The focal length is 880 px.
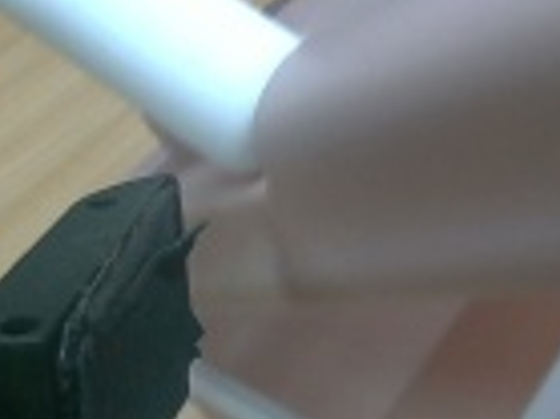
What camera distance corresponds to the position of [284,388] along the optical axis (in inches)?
6.76

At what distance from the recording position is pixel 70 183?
16.17 inches

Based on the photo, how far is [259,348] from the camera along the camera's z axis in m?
0.177

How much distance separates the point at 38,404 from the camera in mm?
76

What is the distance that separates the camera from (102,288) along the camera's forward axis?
0.085 m

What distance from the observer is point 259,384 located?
171 mm

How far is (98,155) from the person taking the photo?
42.1 cm
